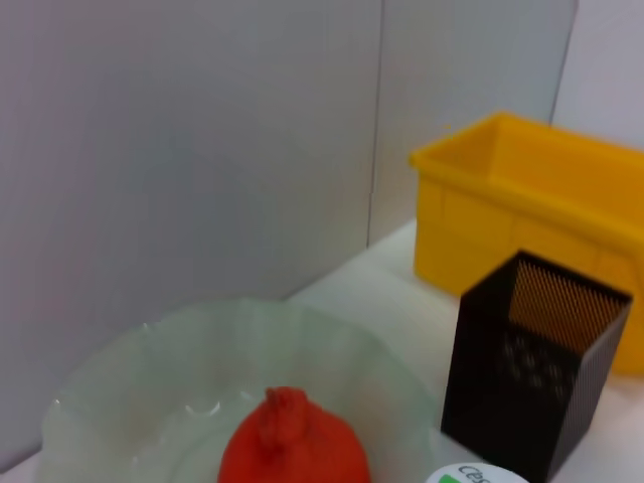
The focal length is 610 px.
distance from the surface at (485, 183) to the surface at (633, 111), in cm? Approximately 44.3 cm.
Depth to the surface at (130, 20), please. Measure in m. Approximately 0.318 m.
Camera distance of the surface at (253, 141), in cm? Approximately 41.9 cm.
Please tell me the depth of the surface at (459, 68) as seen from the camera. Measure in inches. Approximately 23.4 in.
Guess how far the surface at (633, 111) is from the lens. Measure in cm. Approximately 77.4 cm.
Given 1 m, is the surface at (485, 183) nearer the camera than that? Yes.
